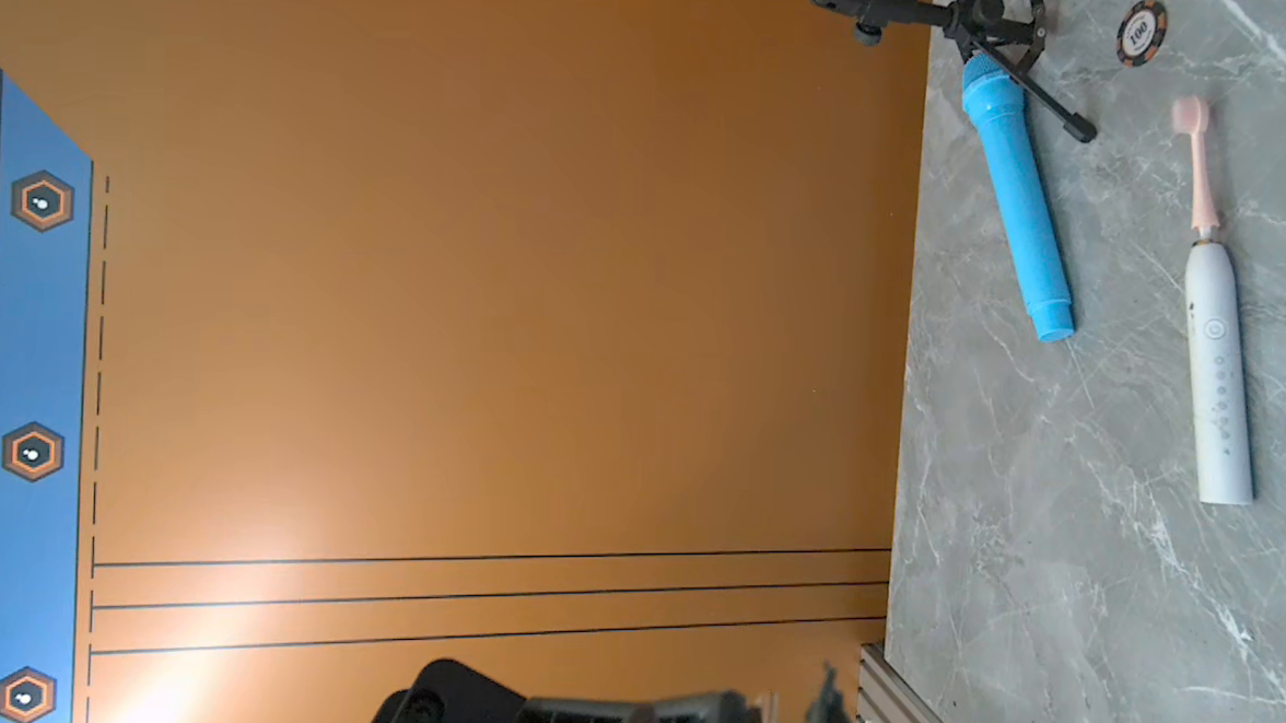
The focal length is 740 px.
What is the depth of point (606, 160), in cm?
73.8
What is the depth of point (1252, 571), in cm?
39.8
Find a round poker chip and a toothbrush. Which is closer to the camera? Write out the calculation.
Round poker chip: pixel (1143, 31), depth ~ 48.8 cm
Toothbrush: pixel (1208, 277), depth ~ 41.0 cm
Compare the depths: 41.0 < 48.8
Closer: toothbrush
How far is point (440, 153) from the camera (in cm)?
69.5
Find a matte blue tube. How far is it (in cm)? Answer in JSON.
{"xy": [990, 90], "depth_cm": 58.6}
